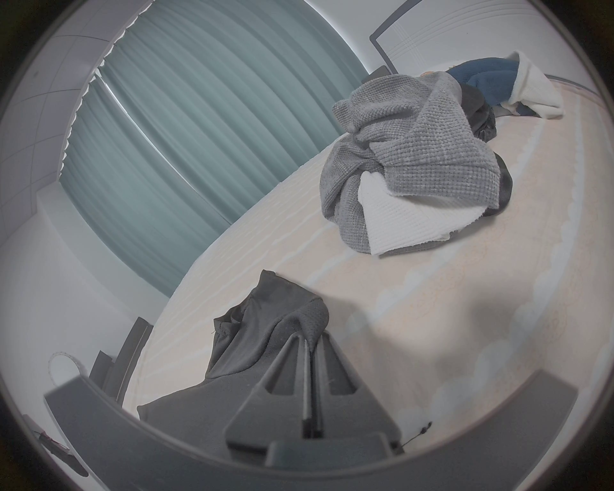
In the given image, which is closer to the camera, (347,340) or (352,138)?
(347,340)

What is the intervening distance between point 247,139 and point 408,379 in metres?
1.430

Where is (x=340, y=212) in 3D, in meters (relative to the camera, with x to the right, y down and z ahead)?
(0.040, -0.040, 0.194)

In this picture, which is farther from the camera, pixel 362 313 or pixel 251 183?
pixel 251 183

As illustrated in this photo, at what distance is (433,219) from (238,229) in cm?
78.8

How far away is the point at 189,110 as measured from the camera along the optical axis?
2.849ft

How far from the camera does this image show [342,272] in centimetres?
16.5

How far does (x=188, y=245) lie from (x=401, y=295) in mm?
1899

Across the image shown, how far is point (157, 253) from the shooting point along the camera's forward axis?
1.508 metres

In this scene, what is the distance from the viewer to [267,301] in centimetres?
18.8

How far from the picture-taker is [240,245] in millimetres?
505

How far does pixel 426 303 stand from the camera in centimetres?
9.4

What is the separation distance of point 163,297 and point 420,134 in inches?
111.76

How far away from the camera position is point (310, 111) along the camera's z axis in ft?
3.366

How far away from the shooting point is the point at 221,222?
140.4 centimetres

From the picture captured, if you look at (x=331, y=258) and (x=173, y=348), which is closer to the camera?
(x=331, y=258)

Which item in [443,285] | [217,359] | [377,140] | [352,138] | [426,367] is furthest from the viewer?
[352,138]

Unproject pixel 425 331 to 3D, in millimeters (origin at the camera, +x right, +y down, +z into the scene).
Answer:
(74, 54, 83)

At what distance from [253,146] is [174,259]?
1.499 metres

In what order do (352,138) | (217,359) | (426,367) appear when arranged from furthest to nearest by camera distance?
(352,138) → (217,359) → (426,367)

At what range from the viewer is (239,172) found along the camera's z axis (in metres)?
1.201

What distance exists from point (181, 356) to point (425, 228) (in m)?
0.457

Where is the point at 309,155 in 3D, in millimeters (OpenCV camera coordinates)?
(24, -708, 1197)
